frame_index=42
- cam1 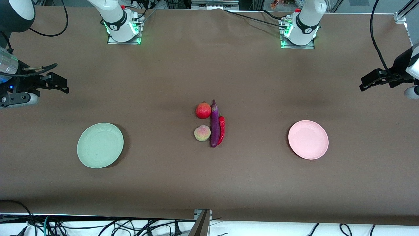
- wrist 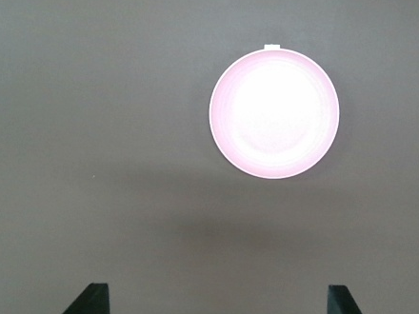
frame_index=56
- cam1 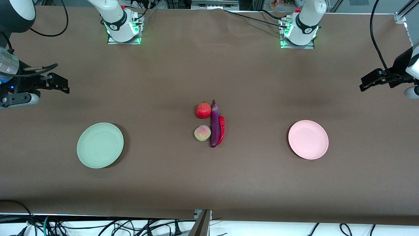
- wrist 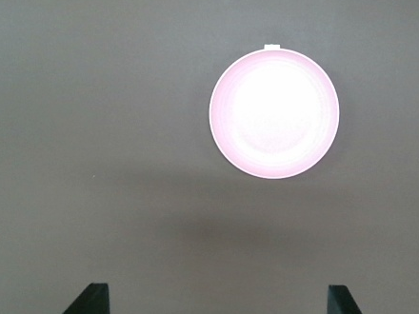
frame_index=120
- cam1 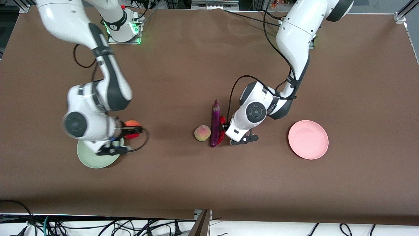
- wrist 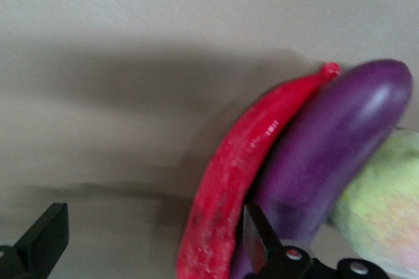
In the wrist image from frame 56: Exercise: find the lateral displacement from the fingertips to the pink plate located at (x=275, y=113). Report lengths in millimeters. Right by 61 mm
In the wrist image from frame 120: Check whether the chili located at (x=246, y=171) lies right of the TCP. Yes
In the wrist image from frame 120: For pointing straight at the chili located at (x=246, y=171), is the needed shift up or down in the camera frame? Up
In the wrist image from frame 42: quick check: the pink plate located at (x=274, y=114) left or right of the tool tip Right
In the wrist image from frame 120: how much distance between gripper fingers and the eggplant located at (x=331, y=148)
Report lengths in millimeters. ~95 mm
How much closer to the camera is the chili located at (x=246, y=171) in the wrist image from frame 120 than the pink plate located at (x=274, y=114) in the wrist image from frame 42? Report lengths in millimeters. 424 mm
